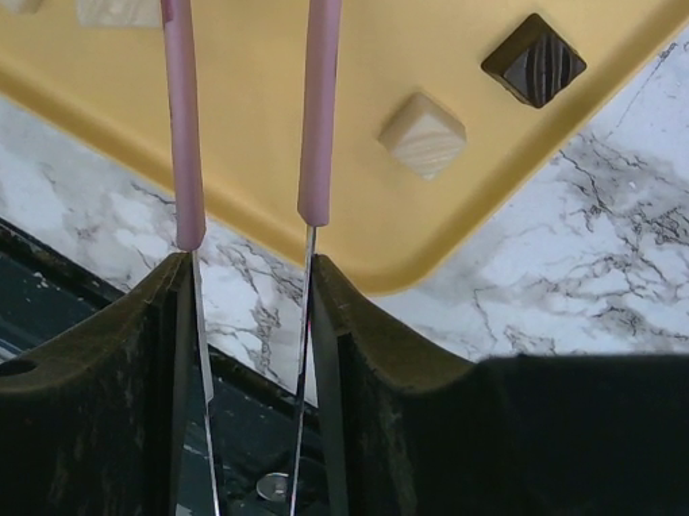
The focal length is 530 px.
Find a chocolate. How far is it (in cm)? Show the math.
Pixel: (532, 62)
Endpoints: (506, 38), (559, 91)
Span in the image = √((559 − 506)² + (91 − 38)²) = 75 px
True span ≈ 2.8 cm
Distance = focal length × true span ÷ span in the image = 530 × 2.8 ÷ 75 = 19.8 cm
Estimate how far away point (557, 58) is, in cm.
19.2
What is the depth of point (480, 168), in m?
0.231
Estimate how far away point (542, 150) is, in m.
0.217
